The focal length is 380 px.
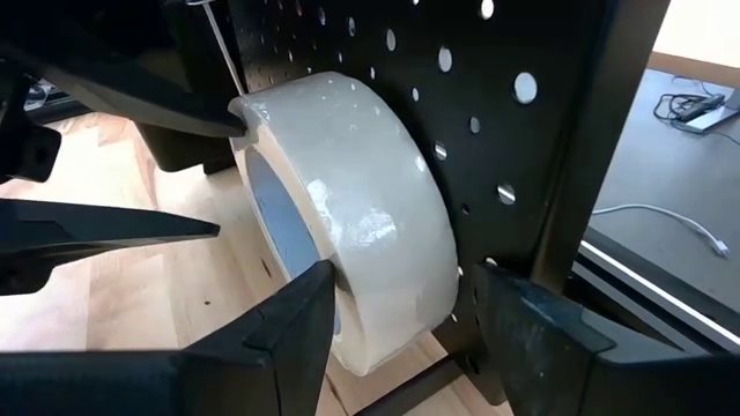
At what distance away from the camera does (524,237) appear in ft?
0.302

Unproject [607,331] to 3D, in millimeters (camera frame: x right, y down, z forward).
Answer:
(42, 21, 65)

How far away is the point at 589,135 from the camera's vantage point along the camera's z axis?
7.5cm

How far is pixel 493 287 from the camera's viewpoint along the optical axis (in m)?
0.092

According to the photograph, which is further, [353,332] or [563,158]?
[353,332]

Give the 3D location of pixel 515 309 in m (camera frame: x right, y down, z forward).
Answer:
(0.032, 0.022, 0.082)

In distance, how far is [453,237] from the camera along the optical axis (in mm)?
117

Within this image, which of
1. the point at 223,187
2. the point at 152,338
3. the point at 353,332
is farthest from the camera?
the point at 223,187

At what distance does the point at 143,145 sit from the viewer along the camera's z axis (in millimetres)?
407

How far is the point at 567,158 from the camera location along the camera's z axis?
0.076 meters

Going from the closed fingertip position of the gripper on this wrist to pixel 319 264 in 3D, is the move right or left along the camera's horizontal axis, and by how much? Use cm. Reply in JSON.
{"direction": "left", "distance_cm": 2.4}

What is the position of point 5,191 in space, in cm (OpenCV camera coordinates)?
(-34.5, -1.8, 34.9)

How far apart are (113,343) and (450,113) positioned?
8.58 inches

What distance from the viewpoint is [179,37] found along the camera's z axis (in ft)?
0.738

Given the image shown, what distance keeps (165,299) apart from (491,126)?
0.720 ft

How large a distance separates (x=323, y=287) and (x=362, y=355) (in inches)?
1.81

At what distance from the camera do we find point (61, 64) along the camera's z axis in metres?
0.120

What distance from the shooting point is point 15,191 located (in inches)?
13.71

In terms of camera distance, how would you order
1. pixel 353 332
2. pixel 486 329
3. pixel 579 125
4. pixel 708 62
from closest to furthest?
pixel 579 125 < pixel 486 329 < pixel 353 332 < pixel 708 62

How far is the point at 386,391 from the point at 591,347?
0.131 m

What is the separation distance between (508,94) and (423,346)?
14.2cm

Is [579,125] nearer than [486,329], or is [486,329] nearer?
[579,125]

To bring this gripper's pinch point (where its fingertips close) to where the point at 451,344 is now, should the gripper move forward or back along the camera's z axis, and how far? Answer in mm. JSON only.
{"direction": "forward", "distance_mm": 37}

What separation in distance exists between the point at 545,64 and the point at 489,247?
0.051m

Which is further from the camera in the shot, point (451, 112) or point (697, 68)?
point (697, 68)

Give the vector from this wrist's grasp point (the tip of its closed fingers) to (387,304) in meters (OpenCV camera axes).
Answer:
(-0.005, 0.010, 0.002)

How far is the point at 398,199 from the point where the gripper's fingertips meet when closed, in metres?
0.022
